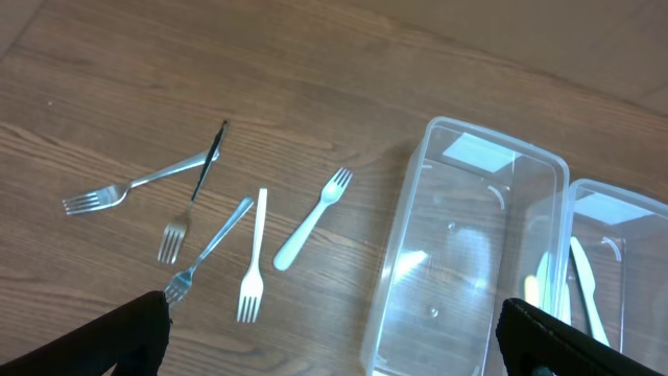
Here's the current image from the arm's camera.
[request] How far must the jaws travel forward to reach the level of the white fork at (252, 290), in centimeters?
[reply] Around 25.0 cm to go.
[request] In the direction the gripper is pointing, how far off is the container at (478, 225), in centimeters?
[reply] 34.1 cm along the approach axis.
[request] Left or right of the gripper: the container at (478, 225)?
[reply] Confirmed: right.
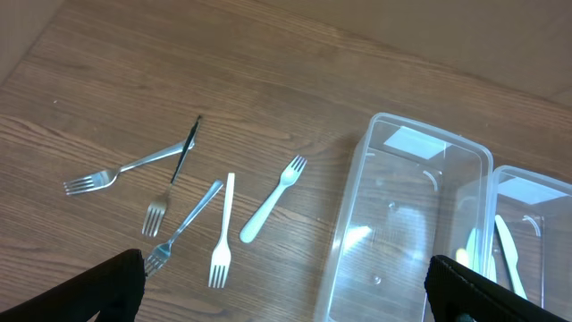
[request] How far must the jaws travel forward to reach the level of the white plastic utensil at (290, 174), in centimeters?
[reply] Around 34.2 cm to go.
